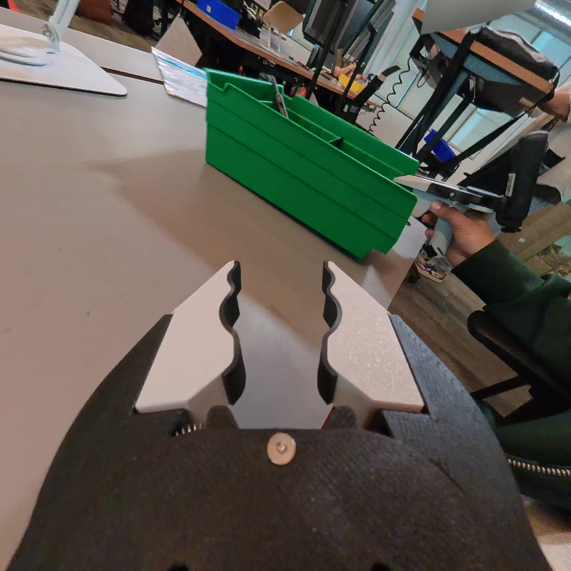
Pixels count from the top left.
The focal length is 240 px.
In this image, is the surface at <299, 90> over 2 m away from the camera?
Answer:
Yes.
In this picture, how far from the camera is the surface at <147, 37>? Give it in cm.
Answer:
335.0 cm.
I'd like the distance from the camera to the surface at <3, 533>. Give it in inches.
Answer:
3.6 in.
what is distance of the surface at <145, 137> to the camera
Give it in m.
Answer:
0.320 m.
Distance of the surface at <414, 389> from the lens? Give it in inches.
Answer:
2.6 in.
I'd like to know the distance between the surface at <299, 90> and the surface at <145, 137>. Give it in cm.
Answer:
402.1 cm.
